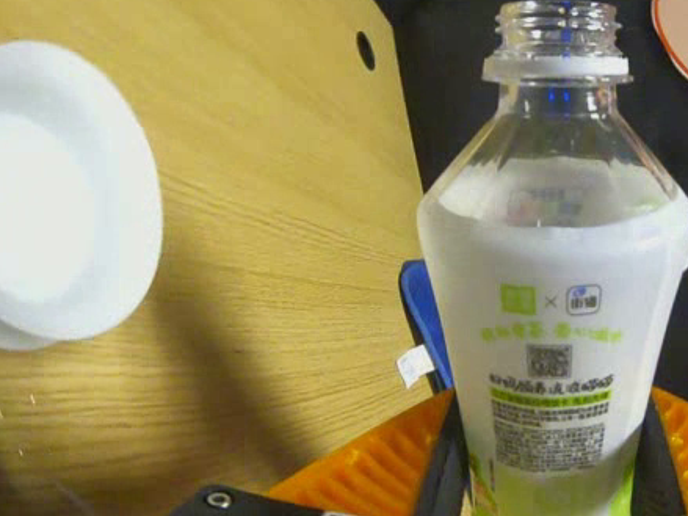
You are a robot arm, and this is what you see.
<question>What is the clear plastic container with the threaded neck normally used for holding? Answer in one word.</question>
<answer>Drinks</answer>
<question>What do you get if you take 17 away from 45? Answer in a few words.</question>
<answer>You get 28</answer>
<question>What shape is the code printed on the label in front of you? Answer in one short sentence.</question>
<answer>The printed code is square.</answer>
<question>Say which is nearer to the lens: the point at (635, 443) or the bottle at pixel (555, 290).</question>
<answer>bottle at pixel (555, 290)</answer>
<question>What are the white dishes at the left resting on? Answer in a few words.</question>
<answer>On the wooden tabletop</answer>
